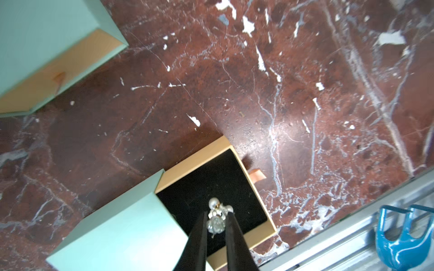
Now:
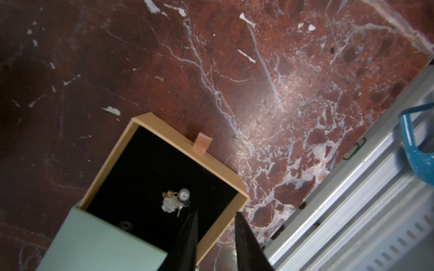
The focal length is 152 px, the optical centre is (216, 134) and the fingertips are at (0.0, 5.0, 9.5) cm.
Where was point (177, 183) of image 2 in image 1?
[224, 198]
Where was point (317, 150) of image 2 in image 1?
[321, 209]
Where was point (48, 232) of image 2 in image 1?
[83, 195]
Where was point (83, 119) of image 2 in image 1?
[169, 117]
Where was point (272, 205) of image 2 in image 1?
[274, 239]
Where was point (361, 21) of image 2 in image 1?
[381, 136]
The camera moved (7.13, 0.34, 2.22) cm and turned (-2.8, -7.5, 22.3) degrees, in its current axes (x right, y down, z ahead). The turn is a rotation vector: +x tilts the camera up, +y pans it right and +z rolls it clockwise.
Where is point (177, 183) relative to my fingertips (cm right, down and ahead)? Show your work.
Same point in image 1: (224, 198)
Lens distortion: small
Corrected for the turn = (224, 198) rotated by (2.8, 7.5, -22.3) degrees = (266, 179)
Disparity in x = 266 − 177 = 89 px
Pixels from centre = 266 − 216 = 50 px
Depth = (focal length × move right − pixels from centre × move ahead) / disparity = (152 × 7.13 − 50 × 2.22) / 89 = (1083.76 − 111) / 89 = 972.76 / 89 = 10.9 cm
Right of the camera ≈ -2.8 cm
Down from the camera ≈ 3.3 cm
Offset = (right, down, depth) − fingertips = (-2.8, 3.3, 10.9) − (0.0, 5.0, 9.5) = (-2.8, -1.7, 1.4) cm
Between the fingers? no
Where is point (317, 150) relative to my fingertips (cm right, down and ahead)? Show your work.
Same point in image 1: (321, 209)
Lens distortion: small
Corrected for the turn = (321, 209) rotated by (2.8, 7.5, -22.3) degrees = (373, 155)
Disparity in x = 373 − 317 = 56 px
Pixels from centre = 373 − 216 = 157 px
Depth = (focal length × move right − pixels from centre × move ahead) / disparity = (152 × 7.13 − 157 × 2.22) / 56 = (1083.76 − 348.54) / 56 = 735.22 / 56 = 13.1 cm
Right of the camera = (x − centre x) × depth / focal length = (317 − 216) × 13.1 / 152 = 8.7 cm
Down from the camera = (y − centre y) × depth / focal length = (150 − 134) × 13.1 / 152 = 1.4 cm
Offset = (right, down, depth) − fingertips = (8.7, 1.4, 13.1) − (0.0, 5.0, 9.5) = (8.7, -3.6, 3.6) cm
Between the fingers? no
